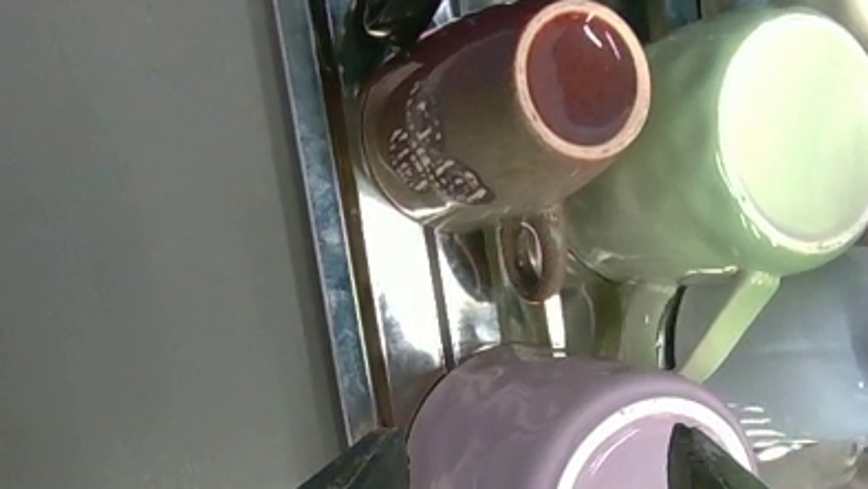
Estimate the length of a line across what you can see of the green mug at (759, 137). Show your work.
Physical size ≈ 11.2 cm
Opposite edges: (608, 279), (857, 46)
Apparent size = √((857 - 608)² + (279 - 46)²) = 341 px
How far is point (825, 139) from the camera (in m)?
0.259
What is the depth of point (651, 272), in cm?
29.7
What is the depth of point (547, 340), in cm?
31.9
